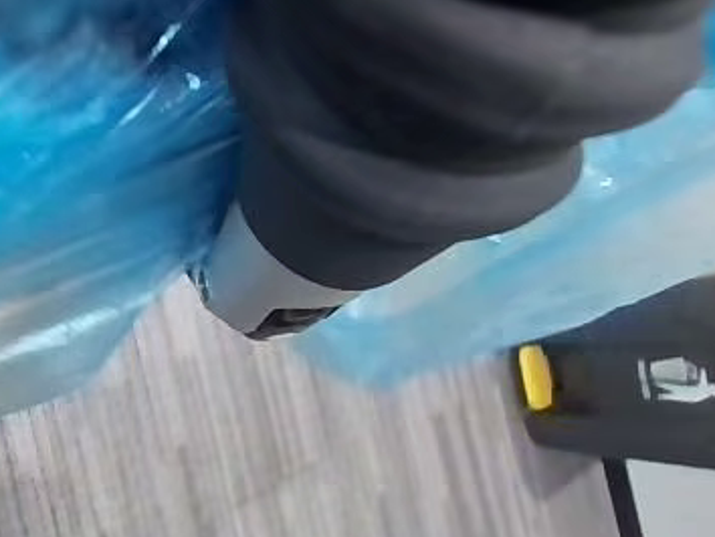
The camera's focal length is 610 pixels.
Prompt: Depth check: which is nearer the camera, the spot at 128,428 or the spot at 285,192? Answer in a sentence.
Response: The spot at 285,192 is in front.

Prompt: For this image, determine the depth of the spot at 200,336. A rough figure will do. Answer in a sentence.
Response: I'd say 798 mm.

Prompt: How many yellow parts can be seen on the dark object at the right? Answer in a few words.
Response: Just one

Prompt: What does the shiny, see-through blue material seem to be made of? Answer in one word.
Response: Plastic

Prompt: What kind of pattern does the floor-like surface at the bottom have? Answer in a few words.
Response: Streaky wood grain

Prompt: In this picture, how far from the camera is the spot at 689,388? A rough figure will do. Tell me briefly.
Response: Maybe 1133 mm.

